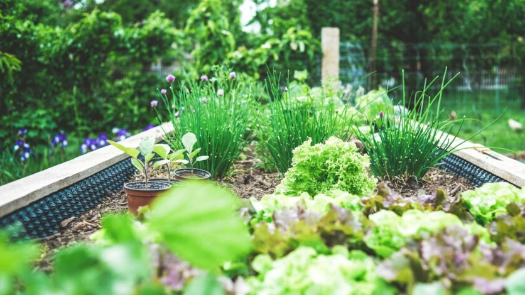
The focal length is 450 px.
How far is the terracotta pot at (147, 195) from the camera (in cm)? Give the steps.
Edges: (129, 210), (168, 182)
Physical size ≈ 20.9 cm
Size in the image = √((168 − 129)² + (210 − 182)²) = 48 px
Distance from the camera = focal length × physical size / size in the image = 450 × 20.9 / 48 = 195.9 cm
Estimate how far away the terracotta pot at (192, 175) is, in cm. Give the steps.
Edges: (173, 174), (210, 173)
Physical size ≈ 18.3 cm
Size in the image = √((210 − 173)² + (174 − 173)²) = 37 px
Distance from the camera = focal length × physical size / size in the image = 450 × 18.3 / 37 = 222.6 cm
